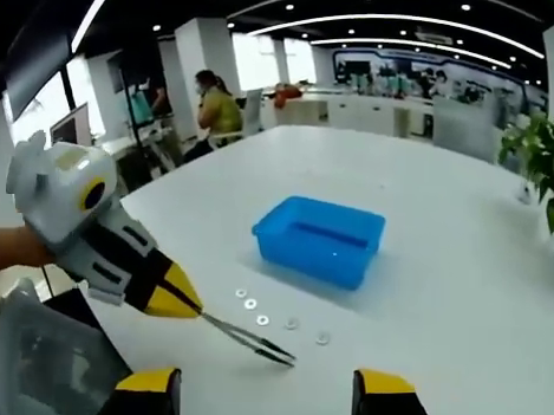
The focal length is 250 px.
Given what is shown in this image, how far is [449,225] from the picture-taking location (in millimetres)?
406

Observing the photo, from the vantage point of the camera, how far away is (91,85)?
10.012ft

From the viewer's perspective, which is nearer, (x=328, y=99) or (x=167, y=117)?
(x=167, y=117)

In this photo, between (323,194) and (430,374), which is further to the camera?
(323,194)

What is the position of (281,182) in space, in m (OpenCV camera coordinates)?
(0.012, -0.062, 0.619)

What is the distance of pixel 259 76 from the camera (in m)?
5.080

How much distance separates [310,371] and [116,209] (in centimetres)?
24.4

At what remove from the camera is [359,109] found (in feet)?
8.281

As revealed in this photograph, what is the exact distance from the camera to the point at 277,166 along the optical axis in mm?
727

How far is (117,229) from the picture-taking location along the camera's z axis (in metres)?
0.179

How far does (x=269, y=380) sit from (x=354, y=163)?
0.620 m

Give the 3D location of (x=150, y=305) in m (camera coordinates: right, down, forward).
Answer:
(-0.101, 0.075, 0.169)

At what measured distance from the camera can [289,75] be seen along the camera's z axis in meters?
5.376

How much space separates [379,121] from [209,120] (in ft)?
5.687

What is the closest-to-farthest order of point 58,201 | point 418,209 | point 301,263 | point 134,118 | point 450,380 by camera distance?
point 58,201 → point 450,380 → point 301,263 → point 418,209 → point 134,118

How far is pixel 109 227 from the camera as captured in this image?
17.4 centimetres

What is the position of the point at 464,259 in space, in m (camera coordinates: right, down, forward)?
(0.314, 0.070, 0.324)

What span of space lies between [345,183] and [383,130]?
2.287 metres

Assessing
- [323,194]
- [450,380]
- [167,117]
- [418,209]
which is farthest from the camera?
[167,117]

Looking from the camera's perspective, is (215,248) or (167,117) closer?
(215,248)

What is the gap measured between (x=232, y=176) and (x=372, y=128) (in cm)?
232.6

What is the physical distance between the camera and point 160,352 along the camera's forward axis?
0.240m

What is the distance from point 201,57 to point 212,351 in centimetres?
442.5
